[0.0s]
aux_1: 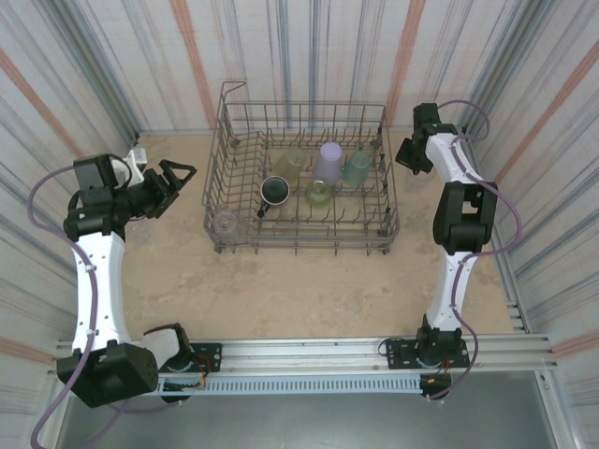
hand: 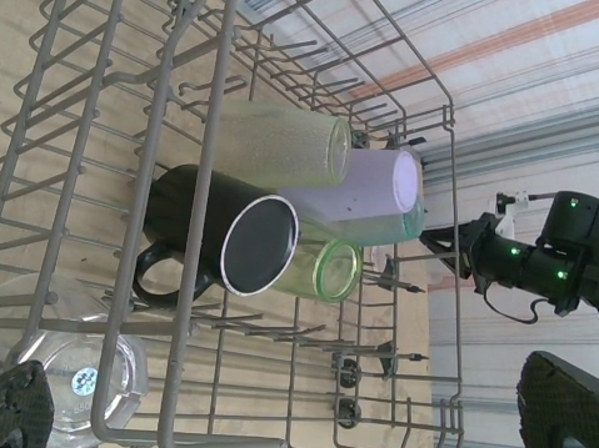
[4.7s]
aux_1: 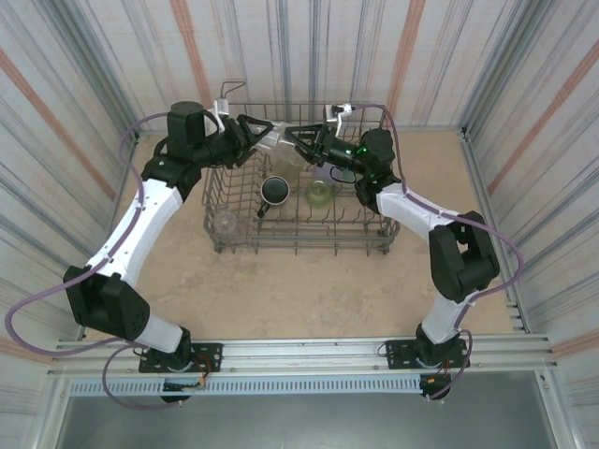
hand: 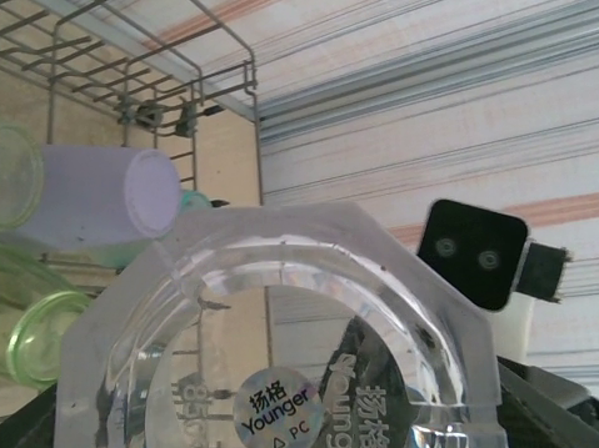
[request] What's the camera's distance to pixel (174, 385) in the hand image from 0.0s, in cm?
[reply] 14.9
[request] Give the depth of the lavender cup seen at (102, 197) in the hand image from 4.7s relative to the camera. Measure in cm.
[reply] 30.4
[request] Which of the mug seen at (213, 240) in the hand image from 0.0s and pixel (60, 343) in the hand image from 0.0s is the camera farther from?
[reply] mug seen at (213, 240) in the hand image from 0.0s
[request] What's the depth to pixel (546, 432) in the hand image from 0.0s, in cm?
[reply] 8.8
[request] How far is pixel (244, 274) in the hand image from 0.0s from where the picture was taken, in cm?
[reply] 36.2
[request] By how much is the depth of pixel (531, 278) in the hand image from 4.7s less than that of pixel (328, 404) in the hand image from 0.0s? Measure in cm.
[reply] 40.3
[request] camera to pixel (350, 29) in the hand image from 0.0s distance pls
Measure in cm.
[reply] 68.6
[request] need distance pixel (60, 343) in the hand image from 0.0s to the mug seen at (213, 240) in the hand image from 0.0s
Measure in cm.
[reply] 13.2
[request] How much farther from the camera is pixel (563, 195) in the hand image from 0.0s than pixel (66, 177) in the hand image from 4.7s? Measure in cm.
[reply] 27.6
